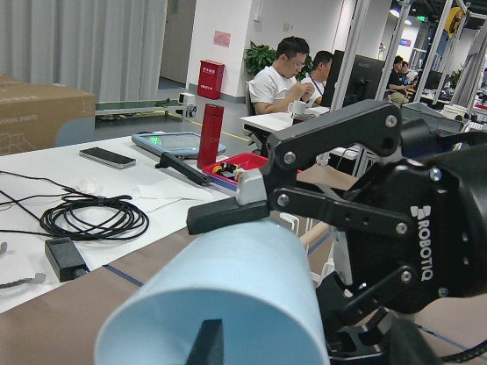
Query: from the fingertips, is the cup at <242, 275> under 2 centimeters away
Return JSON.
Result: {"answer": false}
